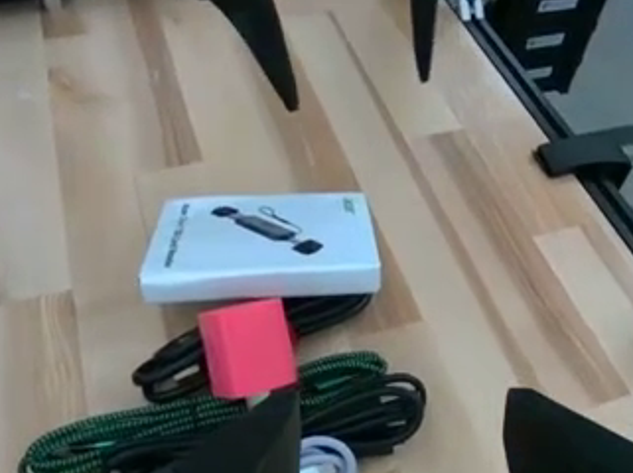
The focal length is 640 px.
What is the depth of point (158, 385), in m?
0.307
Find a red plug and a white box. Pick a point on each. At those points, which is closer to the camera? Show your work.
Red plug: pixel (249, 343), depth: about 27.6 cm
White box: pixel (239, 245), depth: about 32.7 cm
Depths: 27.6 < 32.7
Closer: red plug
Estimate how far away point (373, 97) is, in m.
0.456
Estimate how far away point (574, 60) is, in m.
0.739
